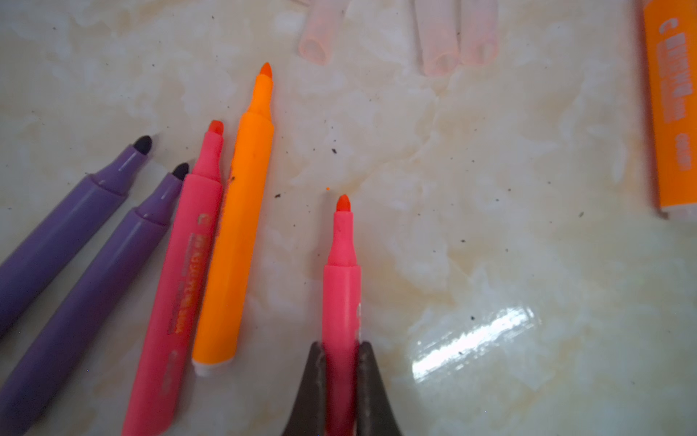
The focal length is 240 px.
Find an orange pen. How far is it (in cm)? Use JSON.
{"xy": [231, 261], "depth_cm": 9.5}
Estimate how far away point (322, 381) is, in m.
0.075
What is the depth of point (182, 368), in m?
0.098
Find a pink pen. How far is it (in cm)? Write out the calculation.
Position in the image: (342, 270)
Edge pixels: (322, 315), (359, 315)
Size in the image = 359 - 322 = 37 px
Physical size ~ 1.4 cm
Distance = focal length * physical size / size in the image = 240 * 1.4 / 37 = 9.1 cm
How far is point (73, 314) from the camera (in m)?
0.094
